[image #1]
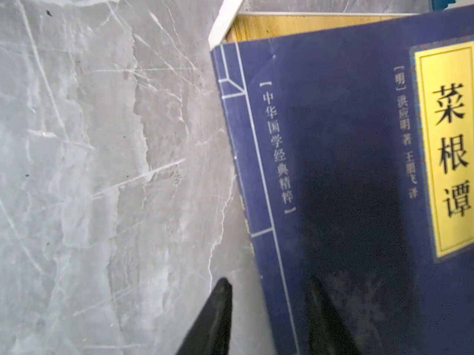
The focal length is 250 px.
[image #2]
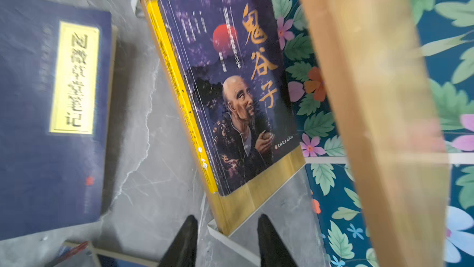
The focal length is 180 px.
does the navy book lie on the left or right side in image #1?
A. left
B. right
B
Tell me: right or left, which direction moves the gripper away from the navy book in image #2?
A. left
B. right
B
